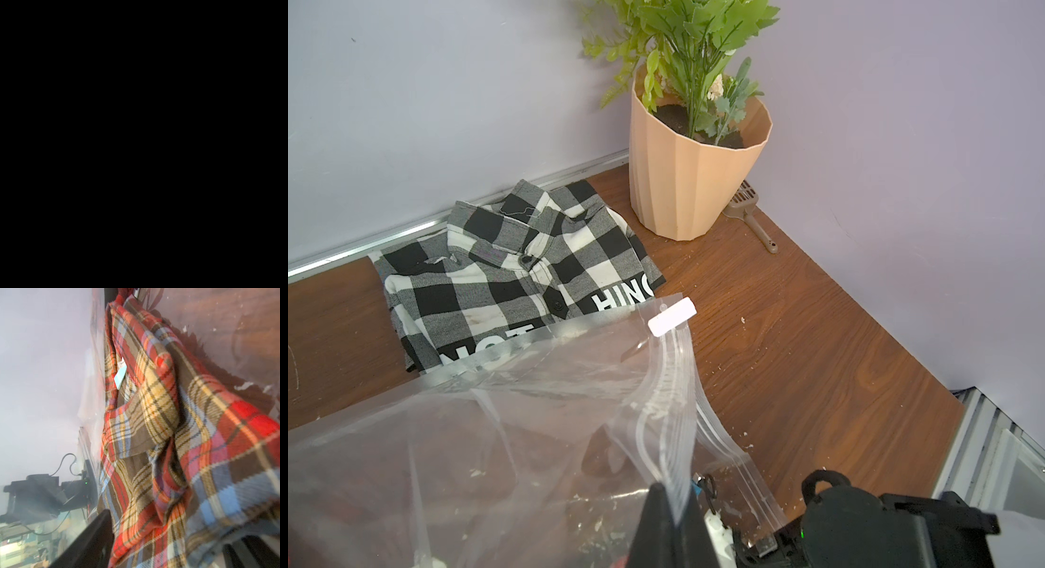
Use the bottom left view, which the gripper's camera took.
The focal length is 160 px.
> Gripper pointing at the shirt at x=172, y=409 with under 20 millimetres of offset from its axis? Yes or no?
No.
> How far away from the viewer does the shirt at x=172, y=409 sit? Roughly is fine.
About 107 millimetres.
